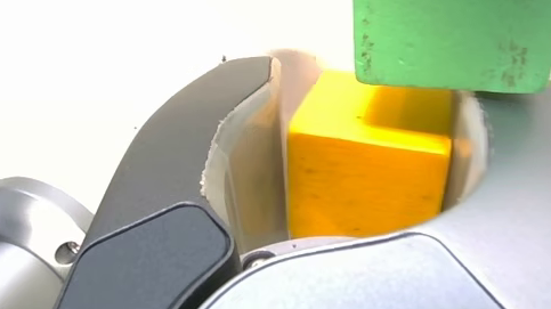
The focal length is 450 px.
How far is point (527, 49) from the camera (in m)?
0.08
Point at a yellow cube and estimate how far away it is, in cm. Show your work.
Pixel: (369, 147)
Endpoints: (288, 154), (450, 154)
Size in pixels = 450 - 288 = 162 px
Actual size ≈ 3.8 cm
Distance from the camera = focal length × actual size / size in pixels = 450 × 3.8 / 162 = 10.6 cm
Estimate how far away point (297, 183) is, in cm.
11.6
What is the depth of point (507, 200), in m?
0.07
